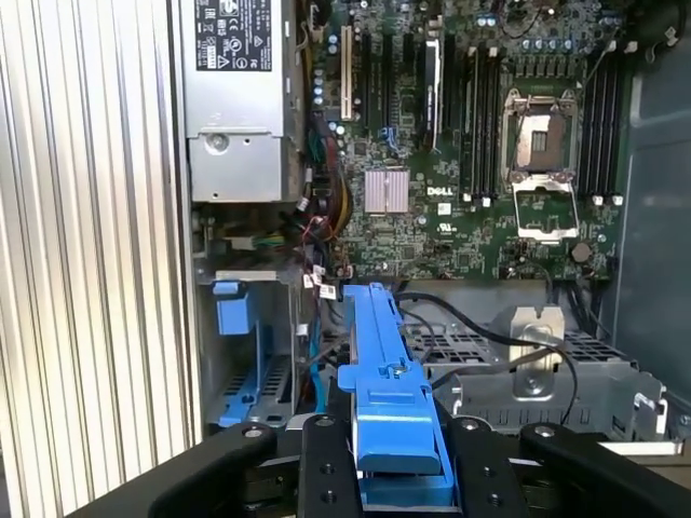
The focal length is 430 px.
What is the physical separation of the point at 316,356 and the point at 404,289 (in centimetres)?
14.3

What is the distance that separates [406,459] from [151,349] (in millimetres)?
275

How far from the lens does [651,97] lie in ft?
1.362

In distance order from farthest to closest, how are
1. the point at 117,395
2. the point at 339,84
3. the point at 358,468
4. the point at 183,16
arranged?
the point at 339,84 → the point at 117,395 → the point at 183,16 → the point at 358,468

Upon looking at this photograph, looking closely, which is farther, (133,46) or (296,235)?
(296,235)

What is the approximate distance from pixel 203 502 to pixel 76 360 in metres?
0.286

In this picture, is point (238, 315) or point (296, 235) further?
point (296, 235)

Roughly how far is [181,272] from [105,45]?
161mm

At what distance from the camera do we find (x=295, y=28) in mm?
350

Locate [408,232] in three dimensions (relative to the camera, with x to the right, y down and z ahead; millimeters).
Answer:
(68, -34, 457)

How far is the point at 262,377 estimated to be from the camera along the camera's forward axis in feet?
1.275

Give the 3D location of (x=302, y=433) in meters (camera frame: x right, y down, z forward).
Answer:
(-0.010, 0.040, 0.101)

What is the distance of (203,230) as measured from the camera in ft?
1.081

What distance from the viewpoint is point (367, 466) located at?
0.302ft

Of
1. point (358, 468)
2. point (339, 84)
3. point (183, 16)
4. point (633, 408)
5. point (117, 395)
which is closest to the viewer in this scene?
point (358, 468)

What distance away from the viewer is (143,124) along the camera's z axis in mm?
292

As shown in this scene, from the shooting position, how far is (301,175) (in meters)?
0.416

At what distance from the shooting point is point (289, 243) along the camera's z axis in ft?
1.320

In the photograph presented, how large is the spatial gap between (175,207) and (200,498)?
0.248 metres

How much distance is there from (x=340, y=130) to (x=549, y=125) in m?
0.214

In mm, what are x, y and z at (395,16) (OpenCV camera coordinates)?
(51, -248, 423)

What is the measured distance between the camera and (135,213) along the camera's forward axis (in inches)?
11.86

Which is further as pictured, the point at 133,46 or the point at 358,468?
the point at 133,46
